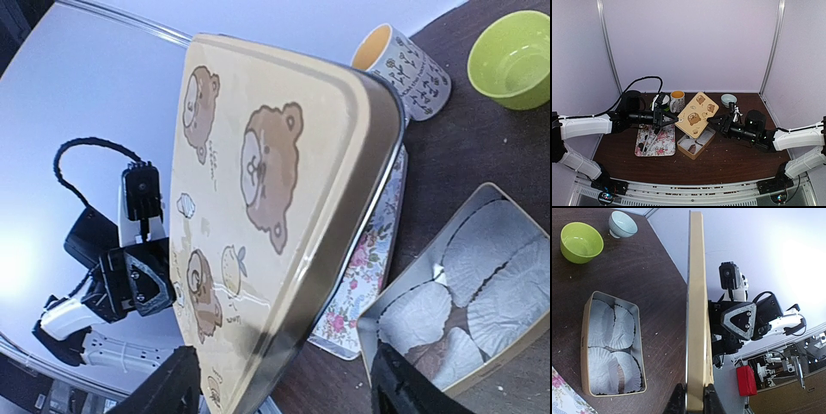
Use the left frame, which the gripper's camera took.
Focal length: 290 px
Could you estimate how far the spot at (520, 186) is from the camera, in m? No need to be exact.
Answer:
0.20 meters.
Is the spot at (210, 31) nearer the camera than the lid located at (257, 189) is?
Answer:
Nope.
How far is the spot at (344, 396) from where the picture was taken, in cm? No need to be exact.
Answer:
30 centimeters.
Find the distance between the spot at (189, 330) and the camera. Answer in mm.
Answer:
166 millimeters.
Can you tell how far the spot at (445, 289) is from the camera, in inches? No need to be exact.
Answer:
9 inches.
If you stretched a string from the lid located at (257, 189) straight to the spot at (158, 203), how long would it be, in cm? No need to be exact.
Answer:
21 centimeters.
